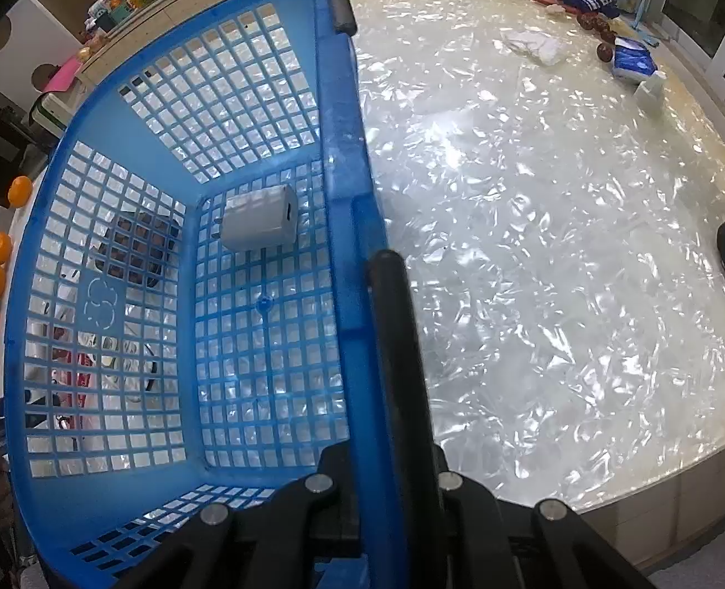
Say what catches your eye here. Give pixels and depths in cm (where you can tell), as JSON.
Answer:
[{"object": "white charger cube", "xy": [261, 216], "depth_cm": 20.7}, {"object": "blue packet", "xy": [633, 61]}, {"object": "blue basket", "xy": [343, 199], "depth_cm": 6.7}]

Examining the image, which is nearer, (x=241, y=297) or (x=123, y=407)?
(x=123, y=407)

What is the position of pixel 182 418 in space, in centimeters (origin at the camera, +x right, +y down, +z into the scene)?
(-12.6, 8.2, 20.1)

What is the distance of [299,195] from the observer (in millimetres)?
235

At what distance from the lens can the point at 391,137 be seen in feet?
0.778

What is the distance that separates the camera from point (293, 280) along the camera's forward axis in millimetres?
217

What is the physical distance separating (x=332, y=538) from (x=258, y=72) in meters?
0.236

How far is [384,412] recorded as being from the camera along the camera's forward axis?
0.059 meters

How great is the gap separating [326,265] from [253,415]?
106mm

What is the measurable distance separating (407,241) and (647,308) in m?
0.167

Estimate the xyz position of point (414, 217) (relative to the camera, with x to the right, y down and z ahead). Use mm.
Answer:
(33, -50, 214)

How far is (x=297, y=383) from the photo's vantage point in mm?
198

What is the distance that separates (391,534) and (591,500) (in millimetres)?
172

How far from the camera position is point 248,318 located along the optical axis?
0.217 m

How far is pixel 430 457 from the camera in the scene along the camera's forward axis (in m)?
0.053

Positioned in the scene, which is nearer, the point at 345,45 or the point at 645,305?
the point at 345,45

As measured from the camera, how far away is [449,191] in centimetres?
21.4

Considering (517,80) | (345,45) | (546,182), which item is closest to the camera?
(345,45)
